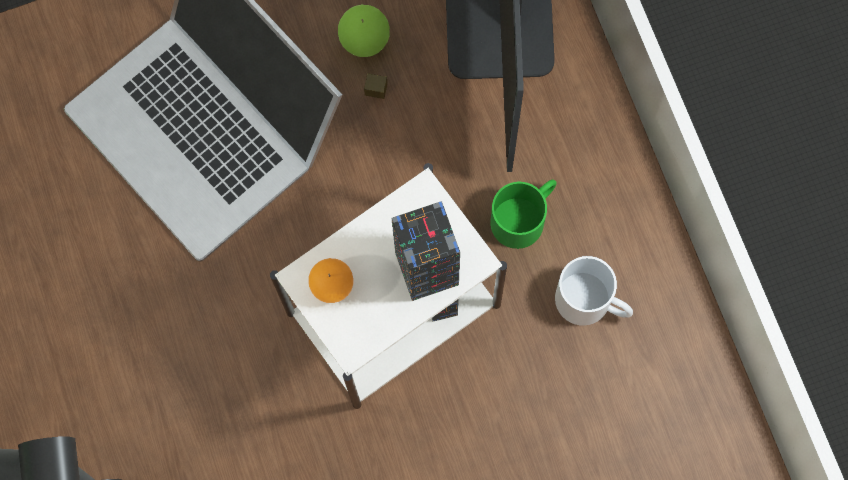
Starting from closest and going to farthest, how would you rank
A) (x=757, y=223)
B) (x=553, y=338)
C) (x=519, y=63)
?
(x=519, y=63) → (x=553, y=338) → (x=757, y=223)

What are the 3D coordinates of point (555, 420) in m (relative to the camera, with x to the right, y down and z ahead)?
(0.199, 0.274, 2.549)

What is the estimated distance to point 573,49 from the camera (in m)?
2.694

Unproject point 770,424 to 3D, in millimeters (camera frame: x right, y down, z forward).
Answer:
(532, 283, 2580)

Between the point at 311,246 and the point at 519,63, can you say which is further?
the point at 311,246

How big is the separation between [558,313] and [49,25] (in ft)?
3.089

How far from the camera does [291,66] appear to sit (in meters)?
2.512

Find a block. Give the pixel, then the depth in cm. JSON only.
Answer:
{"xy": [375, 86], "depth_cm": 264.9}

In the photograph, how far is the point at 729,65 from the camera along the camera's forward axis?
11.504ft

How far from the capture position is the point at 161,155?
2.646 metres

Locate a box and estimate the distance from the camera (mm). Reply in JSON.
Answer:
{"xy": [426, 250], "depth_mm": 2144}

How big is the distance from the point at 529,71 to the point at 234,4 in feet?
1.584

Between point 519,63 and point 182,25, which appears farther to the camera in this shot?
point 182,25

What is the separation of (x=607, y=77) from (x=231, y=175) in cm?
61.7

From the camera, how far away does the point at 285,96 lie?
257.0cm

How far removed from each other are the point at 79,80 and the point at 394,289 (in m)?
0.703

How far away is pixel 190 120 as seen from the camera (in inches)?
104.66

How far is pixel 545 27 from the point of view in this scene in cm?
269.3

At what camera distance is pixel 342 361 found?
7.575 ft
